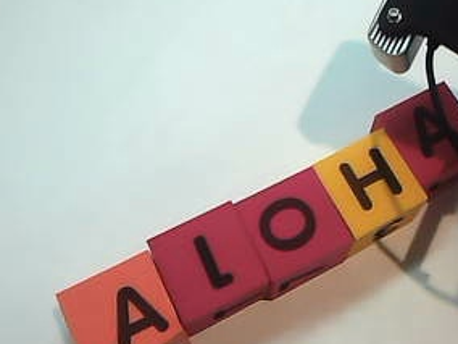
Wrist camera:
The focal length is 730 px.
Question: With a barrier placed midway between the pink-red block @ [297, 228] and the yellow block @ [368, 180], which side of it in the image, right or left, would the arm reach to grab the pink-red block @ [297, 228]?
Answer: Left

Question: If an object at the centre and the yellow block @ [368, 180] were listed from right to left, would the yellow block @ [368, 180] be listed before or after the centre object?
Answer: Before

